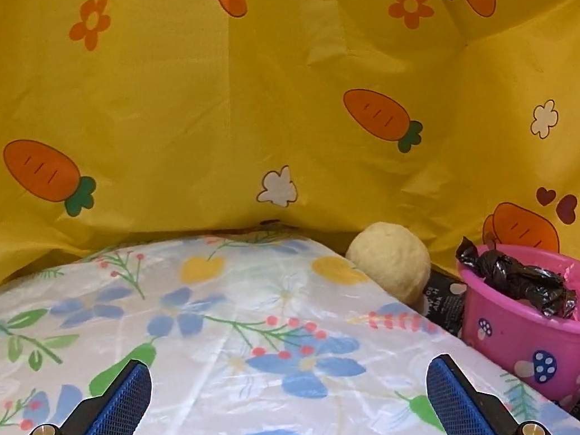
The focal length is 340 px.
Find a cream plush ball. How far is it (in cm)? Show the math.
Position in the image: (384, 251)
Edges: (362, 231), (425, 284)
Apparent span = √((425 - 362)² + (284 - 231)²) = 82 px
Actual span ≈ 13.2 cm
Depth = focal length × actual span / apparent span = 340 × 13.2 / 82 = 54.7 cm
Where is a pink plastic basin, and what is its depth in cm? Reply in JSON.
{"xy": [556, 355], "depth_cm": 23.6}
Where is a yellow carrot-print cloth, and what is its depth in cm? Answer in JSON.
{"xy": [83, 82], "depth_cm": 35.8}
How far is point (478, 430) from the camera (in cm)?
7.0
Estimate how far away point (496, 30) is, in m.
0.419
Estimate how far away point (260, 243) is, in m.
0.514
